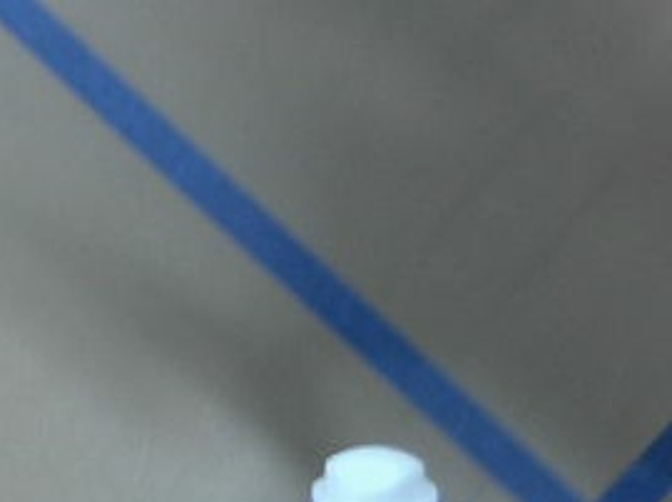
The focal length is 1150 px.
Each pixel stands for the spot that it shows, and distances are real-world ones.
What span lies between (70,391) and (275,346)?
1.92 inches

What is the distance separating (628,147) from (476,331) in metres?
0.053

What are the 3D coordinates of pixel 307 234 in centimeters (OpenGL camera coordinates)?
(-0.7, 0.4, -26.3)

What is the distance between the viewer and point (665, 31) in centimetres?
25.9

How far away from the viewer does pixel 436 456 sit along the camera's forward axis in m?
0.260

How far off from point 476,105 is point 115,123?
83mm

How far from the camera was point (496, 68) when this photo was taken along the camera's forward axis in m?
0.261

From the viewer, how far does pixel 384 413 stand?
261 millimetres

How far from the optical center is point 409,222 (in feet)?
0.858

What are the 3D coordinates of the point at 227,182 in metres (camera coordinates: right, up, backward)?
(-0.025, 0.016, -0.264)

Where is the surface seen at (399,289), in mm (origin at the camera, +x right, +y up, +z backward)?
(14, -9, -261)

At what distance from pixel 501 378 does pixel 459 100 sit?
0.063m

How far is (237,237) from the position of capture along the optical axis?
26.4 cm

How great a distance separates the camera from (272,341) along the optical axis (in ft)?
0.862

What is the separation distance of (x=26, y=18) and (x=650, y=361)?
16.2cm

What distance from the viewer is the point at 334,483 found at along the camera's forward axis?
0.448 feet

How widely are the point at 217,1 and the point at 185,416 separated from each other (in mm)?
96

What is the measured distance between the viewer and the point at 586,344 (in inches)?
10.20
